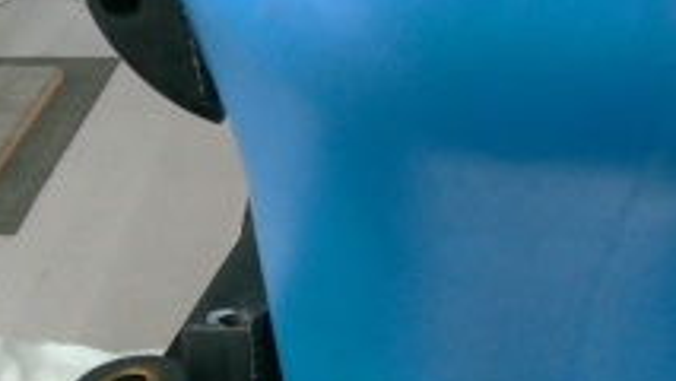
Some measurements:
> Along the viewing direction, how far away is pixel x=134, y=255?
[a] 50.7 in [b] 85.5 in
a
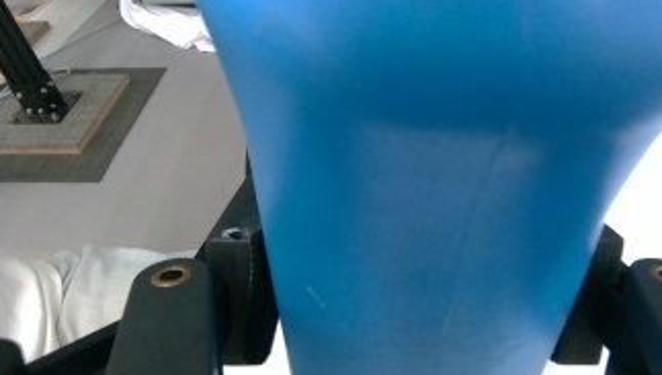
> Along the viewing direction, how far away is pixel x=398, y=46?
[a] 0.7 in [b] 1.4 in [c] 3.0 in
b
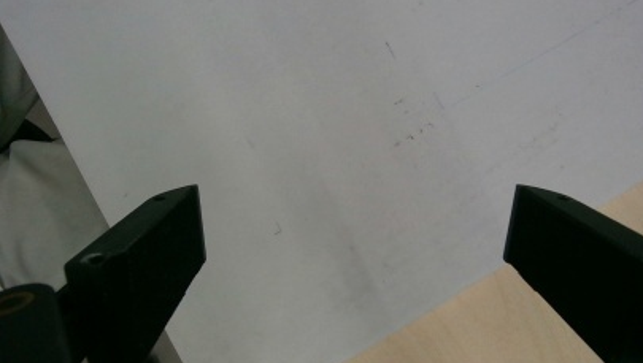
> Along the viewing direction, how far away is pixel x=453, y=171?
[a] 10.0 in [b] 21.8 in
a
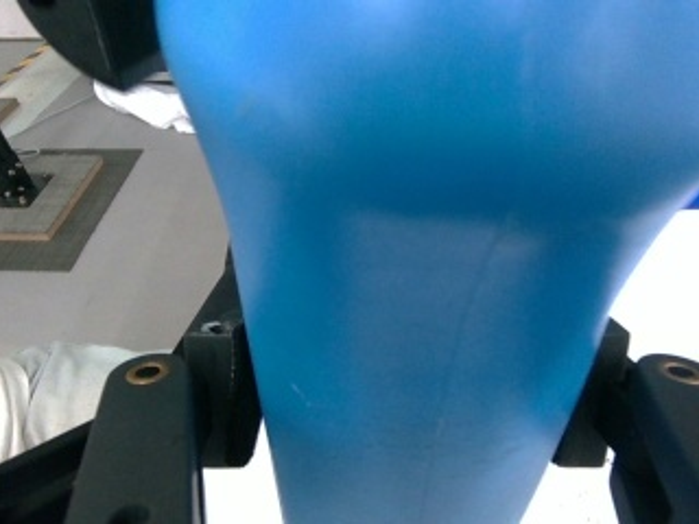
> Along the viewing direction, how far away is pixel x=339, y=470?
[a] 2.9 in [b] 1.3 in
a
